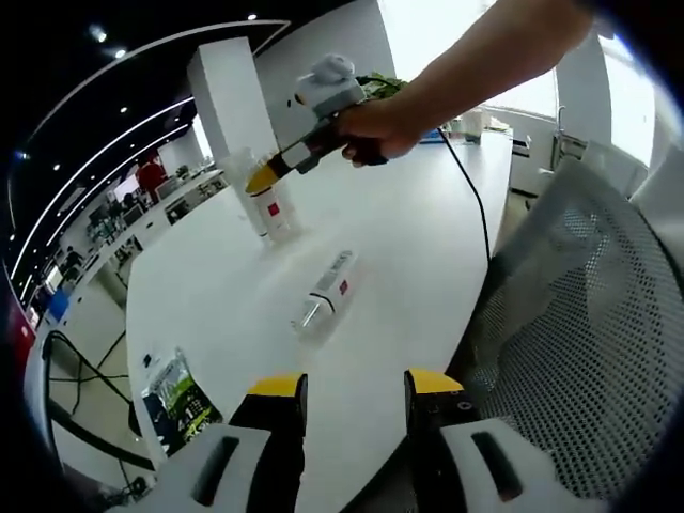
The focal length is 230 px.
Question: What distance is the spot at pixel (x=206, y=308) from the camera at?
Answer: Depth: 298 mm.

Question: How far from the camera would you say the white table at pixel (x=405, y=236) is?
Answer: It's about 328 mm away.

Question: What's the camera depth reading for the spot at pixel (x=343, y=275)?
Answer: I'd estimate 257 mm.

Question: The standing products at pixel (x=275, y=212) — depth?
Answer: Depth: 350 mm.

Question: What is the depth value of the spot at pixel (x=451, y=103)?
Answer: The depth is 176 mm.

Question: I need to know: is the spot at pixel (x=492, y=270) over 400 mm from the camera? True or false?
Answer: false

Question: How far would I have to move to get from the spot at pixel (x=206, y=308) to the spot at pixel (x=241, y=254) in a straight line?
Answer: They're about 131 mm apart.

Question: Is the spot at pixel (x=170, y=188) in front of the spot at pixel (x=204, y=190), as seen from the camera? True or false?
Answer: true

